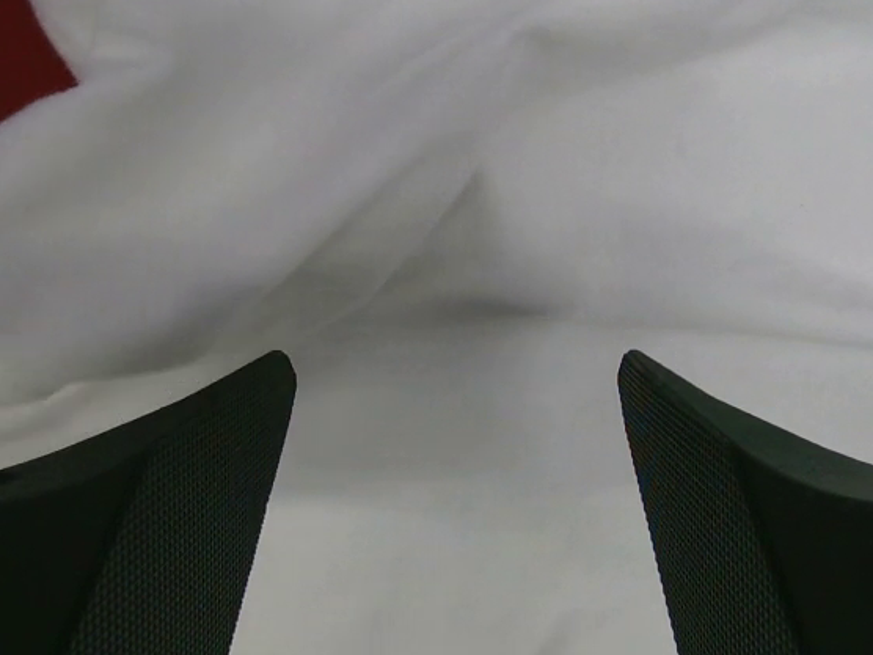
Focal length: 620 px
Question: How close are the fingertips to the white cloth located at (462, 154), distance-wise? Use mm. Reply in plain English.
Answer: Looks like 62 mm.

